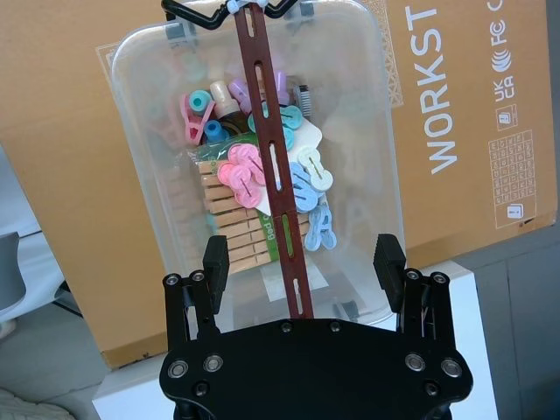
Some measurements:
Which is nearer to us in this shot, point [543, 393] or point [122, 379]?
point [122, 379]
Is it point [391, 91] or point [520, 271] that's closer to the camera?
point [391, 91]
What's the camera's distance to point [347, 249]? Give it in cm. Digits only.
41.4
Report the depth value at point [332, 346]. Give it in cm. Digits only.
11.4
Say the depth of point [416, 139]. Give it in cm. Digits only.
42.4
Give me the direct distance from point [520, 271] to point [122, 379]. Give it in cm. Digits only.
115.4
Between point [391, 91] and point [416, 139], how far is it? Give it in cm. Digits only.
6.8
